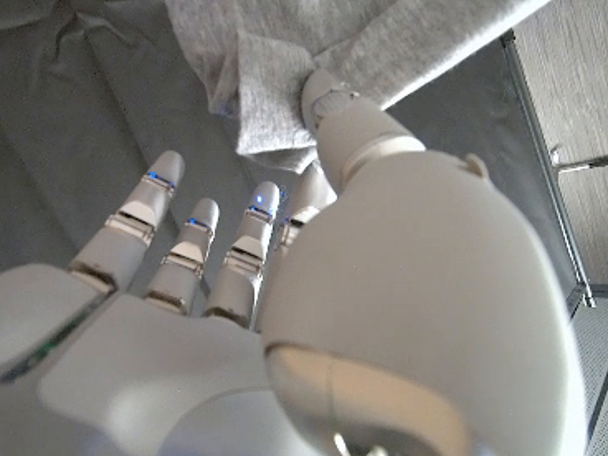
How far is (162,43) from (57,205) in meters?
0.19

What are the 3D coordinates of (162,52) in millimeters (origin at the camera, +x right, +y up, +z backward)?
(-150, 171, -368)

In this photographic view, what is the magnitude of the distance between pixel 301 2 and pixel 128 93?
0.28 meters

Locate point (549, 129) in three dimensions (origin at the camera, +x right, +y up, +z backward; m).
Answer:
(1.030, 0.389, -1.725)

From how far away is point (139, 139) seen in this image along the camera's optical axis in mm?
345

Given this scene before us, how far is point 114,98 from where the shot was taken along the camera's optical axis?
33.3 centimetres

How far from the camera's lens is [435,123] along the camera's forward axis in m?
0.66

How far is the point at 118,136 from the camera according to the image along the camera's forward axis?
1.089 feet

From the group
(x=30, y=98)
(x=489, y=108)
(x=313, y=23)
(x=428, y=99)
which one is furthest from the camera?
(x=489, y=108)

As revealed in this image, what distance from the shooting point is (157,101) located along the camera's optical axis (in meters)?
0.36

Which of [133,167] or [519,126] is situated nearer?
[133,167]

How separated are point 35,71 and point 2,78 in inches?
1.03

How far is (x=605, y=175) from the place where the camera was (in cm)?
167.3

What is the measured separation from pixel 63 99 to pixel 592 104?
6.204 feet

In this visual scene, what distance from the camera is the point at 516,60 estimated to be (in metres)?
0.83

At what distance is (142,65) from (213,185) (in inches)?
5.26

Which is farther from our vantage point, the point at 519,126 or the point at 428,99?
the point at 519,126

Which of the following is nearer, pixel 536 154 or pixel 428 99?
pixel 428 99

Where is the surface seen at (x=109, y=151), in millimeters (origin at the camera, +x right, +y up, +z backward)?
(-185, 68, -325)

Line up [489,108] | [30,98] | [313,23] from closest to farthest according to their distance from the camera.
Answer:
[313,23] → [30,98] → [489,108]

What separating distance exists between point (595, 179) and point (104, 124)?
76.76 inches

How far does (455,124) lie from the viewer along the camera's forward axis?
27.17 inches

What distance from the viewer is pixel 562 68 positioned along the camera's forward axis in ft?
5.29
